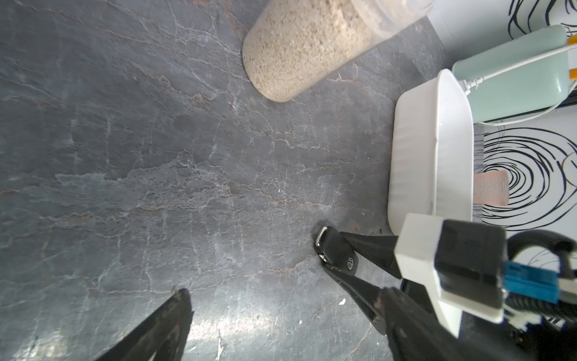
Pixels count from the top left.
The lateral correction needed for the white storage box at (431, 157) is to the right.
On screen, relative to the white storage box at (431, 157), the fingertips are lower.
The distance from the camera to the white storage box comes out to 0.256 m.
